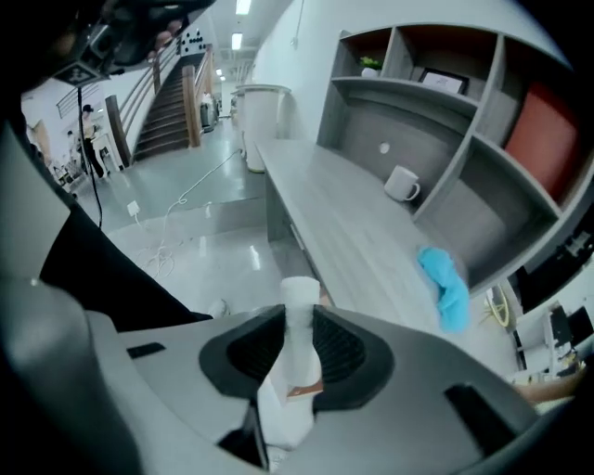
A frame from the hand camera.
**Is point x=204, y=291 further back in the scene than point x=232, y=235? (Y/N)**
N

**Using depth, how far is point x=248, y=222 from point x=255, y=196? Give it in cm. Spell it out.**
Twenty-five centimetres

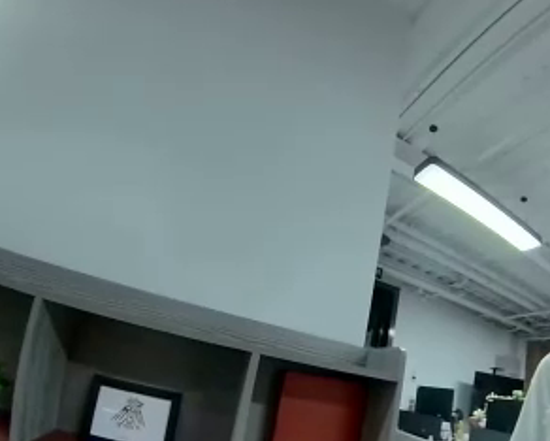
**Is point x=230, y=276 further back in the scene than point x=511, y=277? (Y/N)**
N

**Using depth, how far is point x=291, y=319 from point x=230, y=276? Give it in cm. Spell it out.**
Fifteen centimetres

